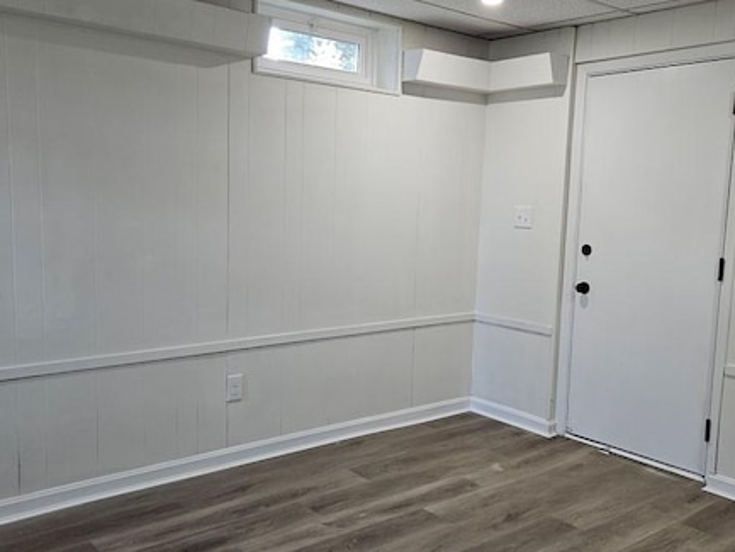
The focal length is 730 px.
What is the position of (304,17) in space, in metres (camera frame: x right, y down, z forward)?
(-0.32, -1.33, 3.84)

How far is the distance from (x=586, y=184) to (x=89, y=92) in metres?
2.57

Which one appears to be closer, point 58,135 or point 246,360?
point 58,135

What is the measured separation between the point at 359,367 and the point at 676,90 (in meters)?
2.21

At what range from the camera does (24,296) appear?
9.84 feet

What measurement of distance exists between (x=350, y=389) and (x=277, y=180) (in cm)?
124

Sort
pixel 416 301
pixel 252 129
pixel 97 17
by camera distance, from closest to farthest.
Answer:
pixel 97 17 < pixel 252 129 < pixel 416 301

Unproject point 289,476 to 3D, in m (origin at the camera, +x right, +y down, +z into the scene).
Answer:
(-0.38, 0.98, 3.57)

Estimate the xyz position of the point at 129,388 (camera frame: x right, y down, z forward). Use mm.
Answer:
(-1057, 501, 3314)

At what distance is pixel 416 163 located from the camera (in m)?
4.27

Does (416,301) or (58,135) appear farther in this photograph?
(416,301)

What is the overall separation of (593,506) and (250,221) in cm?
210

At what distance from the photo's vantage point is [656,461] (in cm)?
379

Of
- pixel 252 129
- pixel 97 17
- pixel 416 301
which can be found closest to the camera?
pixel 97 17

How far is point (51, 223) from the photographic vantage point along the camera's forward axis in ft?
9.98

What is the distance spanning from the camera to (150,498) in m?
3.28

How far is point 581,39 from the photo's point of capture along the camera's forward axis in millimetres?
4057

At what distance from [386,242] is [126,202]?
1495 mm

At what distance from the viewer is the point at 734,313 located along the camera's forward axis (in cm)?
338

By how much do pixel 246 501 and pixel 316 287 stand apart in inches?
46.1

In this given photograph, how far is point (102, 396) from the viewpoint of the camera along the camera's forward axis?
10.6 ft

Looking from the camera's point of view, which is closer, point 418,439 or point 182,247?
point 182,247

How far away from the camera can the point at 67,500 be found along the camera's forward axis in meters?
3.17
